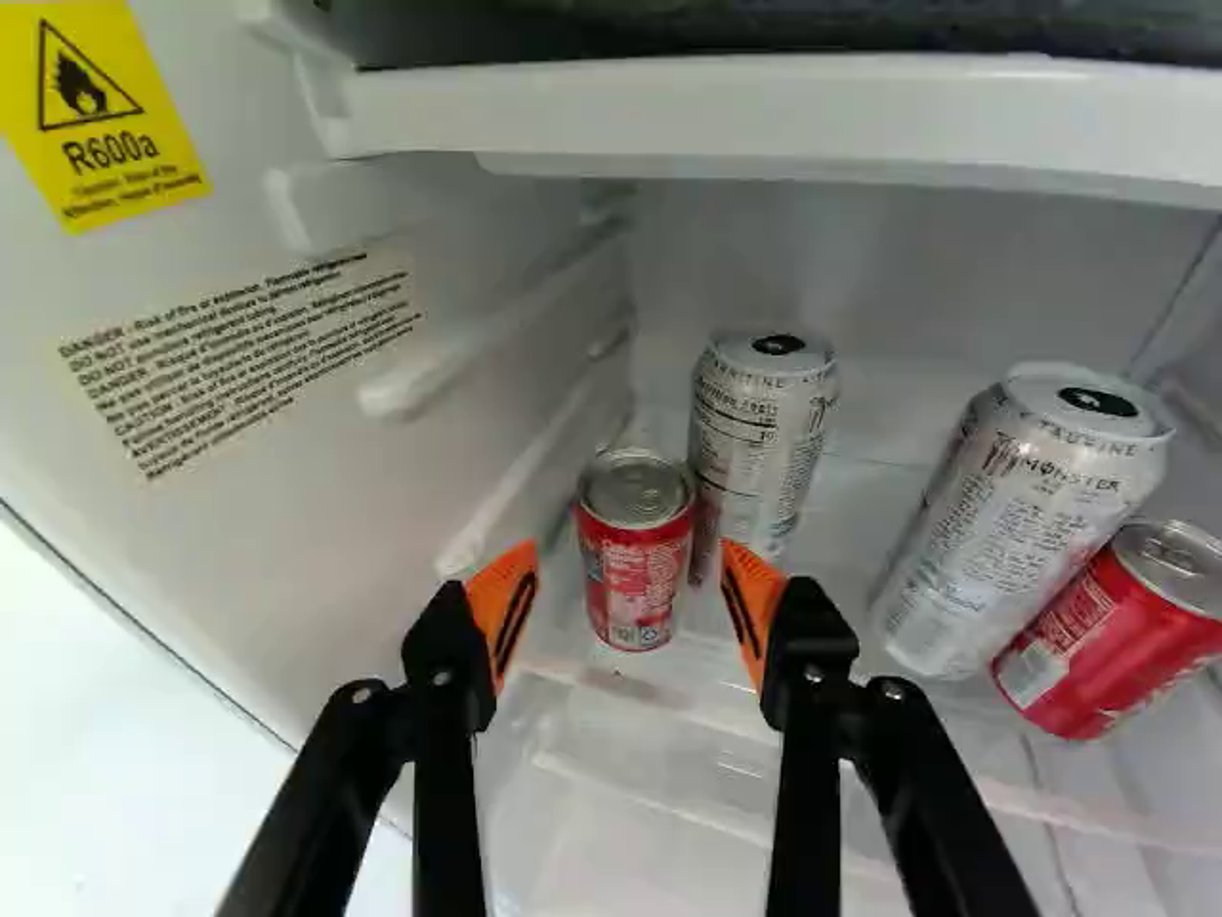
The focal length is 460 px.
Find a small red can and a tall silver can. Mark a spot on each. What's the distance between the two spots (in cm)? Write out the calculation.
Small red can: pixel (634, 547), depth ≈ 20.2 cm
Tall silver can: pixel (757, 444), depth ≈ 20.1 cm
Difference across the image ≈ 7.1 cm
Depth difference = 20.2 - 20.1 = 0.1 cm
Total distance = sqrt(difference across the image^2 + depth difference^2) = sqrt(7.1^2 + 0.1^2) = 7.1 cm
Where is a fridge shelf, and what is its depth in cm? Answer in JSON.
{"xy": [804, 125], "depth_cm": 8.8}
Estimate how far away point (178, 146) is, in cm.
8.9
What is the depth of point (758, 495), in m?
0.22
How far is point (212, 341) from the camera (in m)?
0.10
